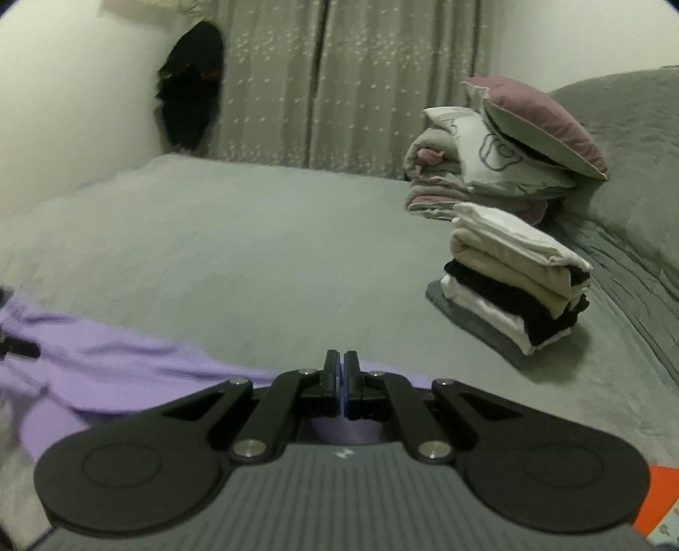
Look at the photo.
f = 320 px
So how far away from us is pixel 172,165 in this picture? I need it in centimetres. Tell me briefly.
Measured from the camera, pixel 172,165 is 145.2 centimetres away.
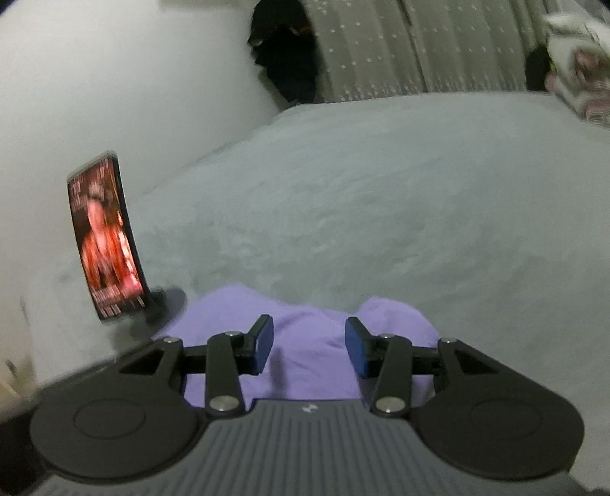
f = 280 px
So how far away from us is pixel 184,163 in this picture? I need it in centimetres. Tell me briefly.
Measured from the camera, pixel 184,163 is 154.3 centimetres away.
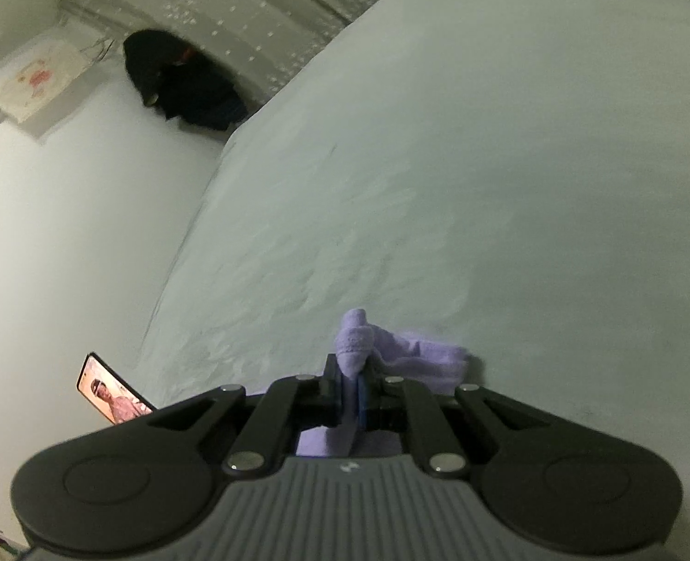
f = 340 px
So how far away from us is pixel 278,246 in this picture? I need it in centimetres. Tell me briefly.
Measured from the camera, pixel 278,246 is 48.6 centimetres away.
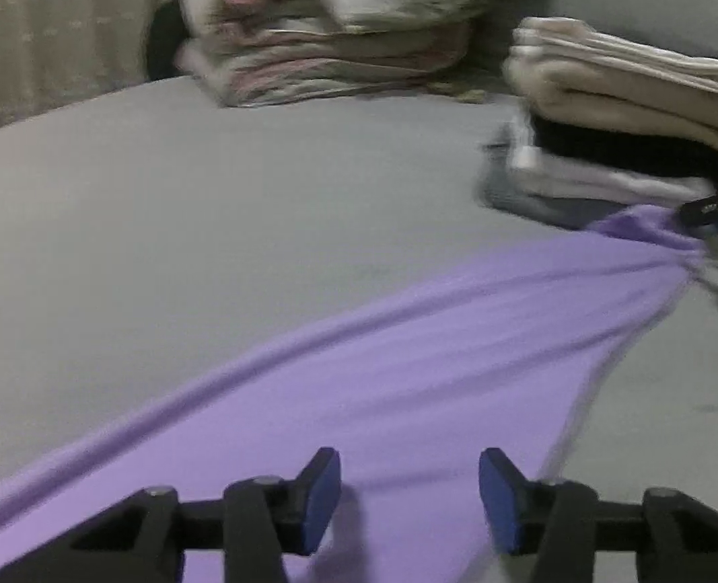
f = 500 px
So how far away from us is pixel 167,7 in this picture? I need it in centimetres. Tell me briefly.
Measured from the camera, pixel 167,7 is 152.9 centimetres away.
